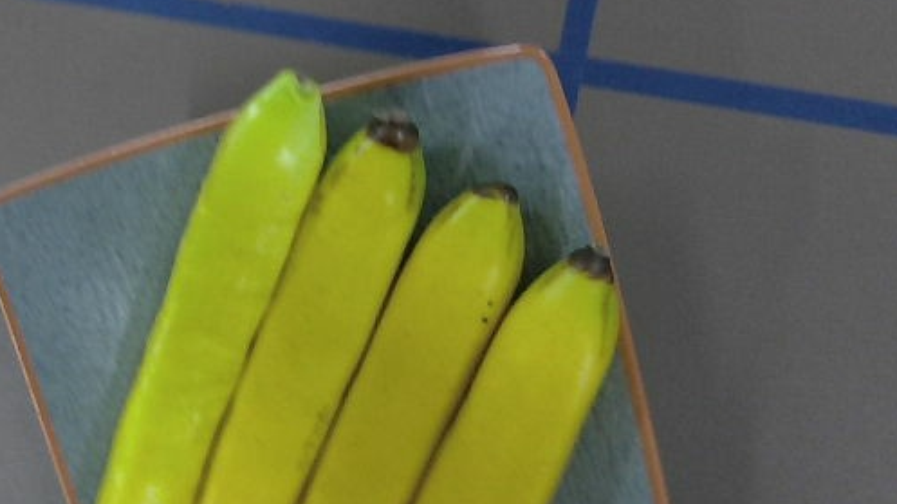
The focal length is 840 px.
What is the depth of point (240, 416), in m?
0.271
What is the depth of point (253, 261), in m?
0.264
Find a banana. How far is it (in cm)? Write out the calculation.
Location: (509, 443)
Endpoints: (446, 436), (556, 486)
Span in the image = sqrt((556 - 446)**2 + (486 - 436)**2) = 121 px
True span ~ 3.6 cm
Distance from the camera = focal length * true span / span in the image = 840 * 3.6 / 121 = 25.0 cm
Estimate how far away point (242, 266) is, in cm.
26.4
